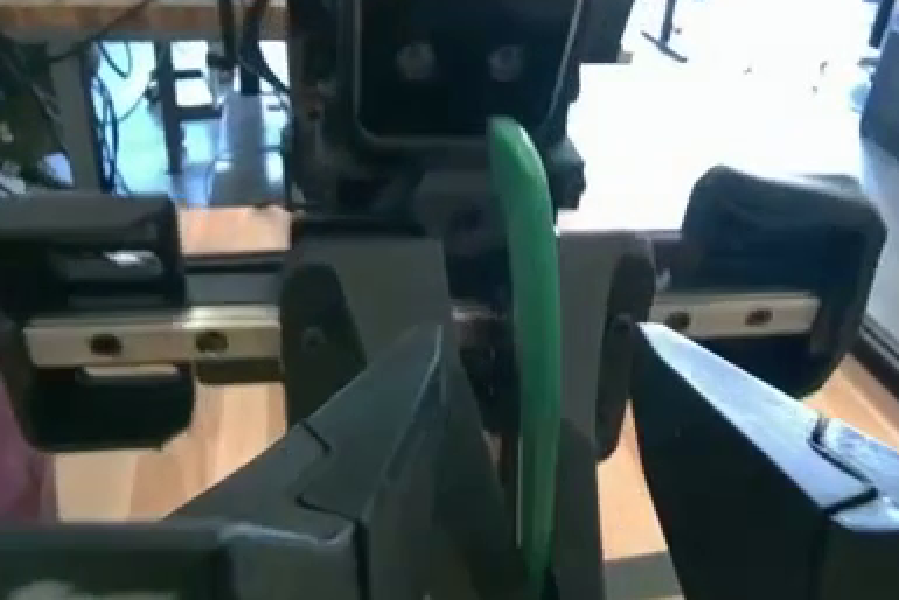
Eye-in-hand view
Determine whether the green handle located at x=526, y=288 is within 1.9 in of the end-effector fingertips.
Yep
